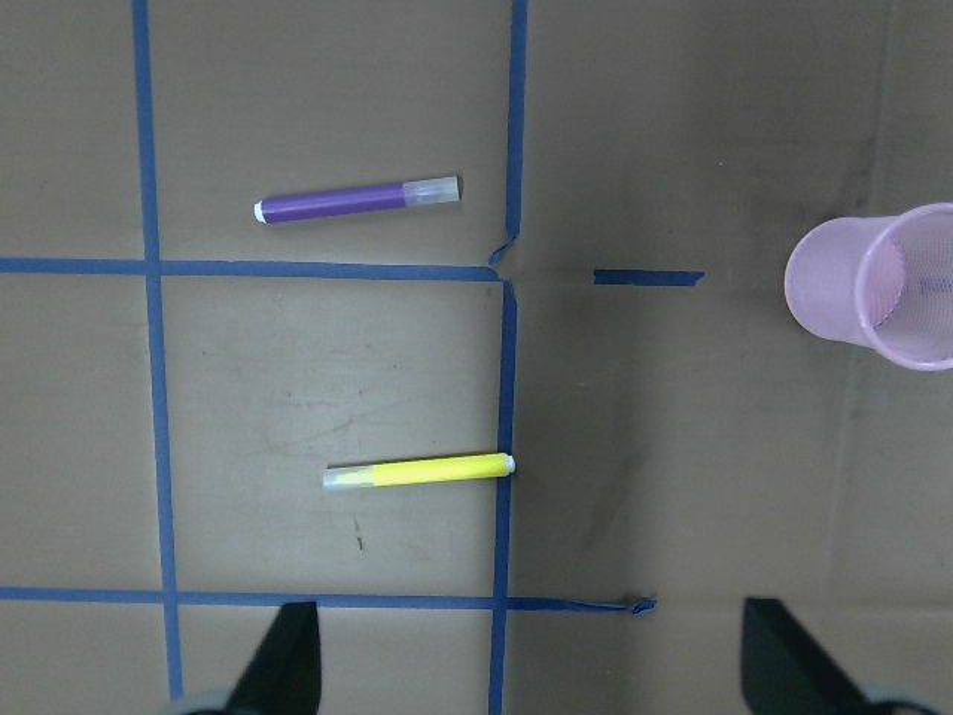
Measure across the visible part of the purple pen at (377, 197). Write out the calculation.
Physical size ≈ 13.2 cm
Edge pixels: (255, 212), (458, 188)
Size in pixels = √((458 − 255)² + (212 − 188)²) = 204 px
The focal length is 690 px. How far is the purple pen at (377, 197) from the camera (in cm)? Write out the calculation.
Distance = focal length × physical size ÷ size in pixels = 690 × 13.2 ÷ 204 = 44.6 cm
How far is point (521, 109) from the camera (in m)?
0.447
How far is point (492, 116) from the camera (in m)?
0.447
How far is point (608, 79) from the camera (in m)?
0.444
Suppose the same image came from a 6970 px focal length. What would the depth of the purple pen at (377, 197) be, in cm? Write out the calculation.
Distance = focal length × physical size ÷ size in pixels = 6970 × 13.2 ÷ 204 = 451.0 cm
